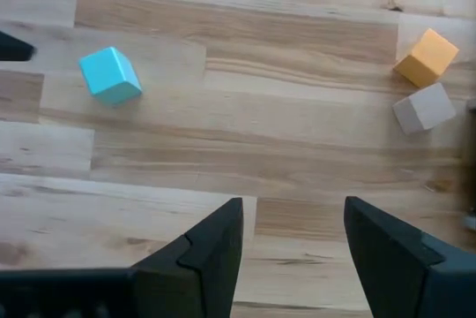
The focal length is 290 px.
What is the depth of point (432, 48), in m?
0.229
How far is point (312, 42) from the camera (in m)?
0.256
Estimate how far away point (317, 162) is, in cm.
24.9
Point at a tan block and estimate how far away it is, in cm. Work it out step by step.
Position in the image: (424, 108)
Opposite edges: (415, 93), (432, 127)
Size in pixels = sqrt((432 - 415)^2 + (127 - 93)^2) = 38 px
Real size: about 3.1 cm
Distance = focal length * real size / size in pixels = 290 * 3.1 / 38 = 23.7 cm
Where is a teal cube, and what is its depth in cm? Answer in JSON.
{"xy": [110, 75], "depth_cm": 21.9}
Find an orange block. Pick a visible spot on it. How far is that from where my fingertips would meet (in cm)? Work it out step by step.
Where the fingertips would meet: pixel (297, 209), depth: about 10.9 cm
Orange block: pixel (427, 56), depth: about 22.9 cm
Ahead = object depth - fingertip depth = 22.9 - 10.9 = 12.0 cm
Right of the fingertips: about 11.7 cm
Down from the fingertips: about -10.3 cm
Straight-line distance = sqrt(ahead^2 + right^2 + down^2) = sqrt(12.0^2 + 11.7^2 + (-10.3)^2) = 19.7 cm
